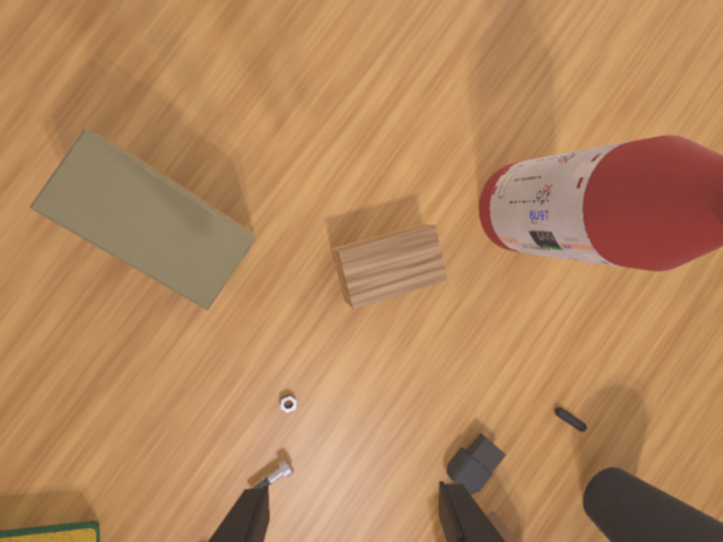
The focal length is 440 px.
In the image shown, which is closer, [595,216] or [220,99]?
[595,216]

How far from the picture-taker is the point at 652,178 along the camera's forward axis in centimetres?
18.3

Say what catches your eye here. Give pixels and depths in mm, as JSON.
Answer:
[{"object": "bolt", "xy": [277, 473], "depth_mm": 284}, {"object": "block", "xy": [144, 218], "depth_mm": 197}, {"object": "plug", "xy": [475, 464], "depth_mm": 312}, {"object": "cup", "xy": [644, 512], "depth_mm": 310}, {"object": "nut", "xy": [289, 407], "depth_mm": 287}, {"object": "bottle", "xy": [611, 204], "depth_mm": 193}]

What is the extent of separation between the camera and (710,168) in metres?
0.172

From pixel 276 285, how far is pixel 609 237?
7.25 inches

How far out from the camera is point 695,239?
0.178 m

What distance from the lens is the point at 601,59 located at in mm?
313

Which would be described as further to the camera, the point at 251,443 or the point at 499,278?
the point at 499,278

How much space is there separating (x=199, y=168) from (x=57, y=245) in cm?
8.8

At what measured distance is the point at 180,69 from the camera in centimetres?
24.8

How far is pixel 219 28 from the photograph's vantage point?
25.0 cm

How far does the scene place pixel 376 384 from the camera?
0.992 ft

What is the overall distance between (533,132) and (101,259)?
0.945 feet

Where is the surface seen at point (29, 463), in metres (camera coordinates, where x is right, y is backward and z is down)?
(-0.191, -0.255, 0.111)

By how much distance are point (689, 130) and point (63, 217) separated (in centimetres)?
41.8

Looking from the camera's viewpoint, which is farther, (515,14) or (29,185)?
(515,14)

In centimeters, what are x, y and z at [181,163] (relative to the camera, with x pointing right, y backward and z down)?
(-10.4, -25.4, -6.2)

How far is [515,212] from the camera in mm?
263
